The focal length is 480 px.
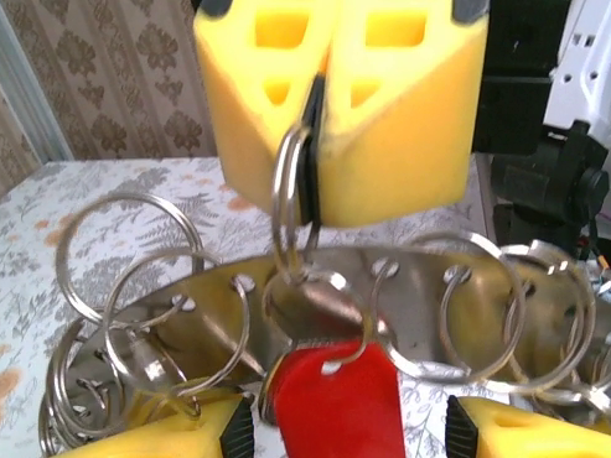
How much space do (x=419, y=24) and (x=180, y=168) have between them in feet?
2.346

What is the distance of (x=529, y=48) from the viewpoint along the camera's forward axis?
12.6 centimetres

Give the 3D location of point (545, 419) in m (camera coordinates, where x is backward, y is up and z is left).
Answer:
(-0.075, -0.031, -0.039)

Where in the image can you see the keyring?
(417, 298)

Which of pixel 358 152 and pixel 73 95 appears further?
pixel 73 95

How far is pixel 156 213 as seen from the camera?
2.160 feet

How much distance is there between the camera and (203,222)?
2.046 ft

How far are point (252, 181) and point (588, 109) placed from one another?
1.191 feet

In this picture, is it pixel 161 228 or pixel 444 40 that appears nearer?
pixel 444 40

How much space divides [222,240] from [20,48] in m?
0.516

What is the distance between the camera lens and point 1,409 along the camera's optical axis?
0.422 meters

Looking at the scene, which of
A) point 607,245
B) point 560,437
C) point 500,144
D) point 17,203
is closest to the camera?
point 560,437

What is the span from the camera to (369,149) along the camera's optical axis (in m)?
0.070

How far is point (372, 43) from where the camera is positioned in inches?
3.22

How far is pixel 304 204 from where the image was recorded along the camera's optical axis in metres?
0.072

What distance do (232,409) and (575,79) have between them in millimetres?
381

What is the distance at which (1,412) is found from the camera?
1.375ft

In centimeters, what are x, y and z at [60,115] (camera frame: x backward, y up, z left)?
(-87.1, 19.6, 42.5)
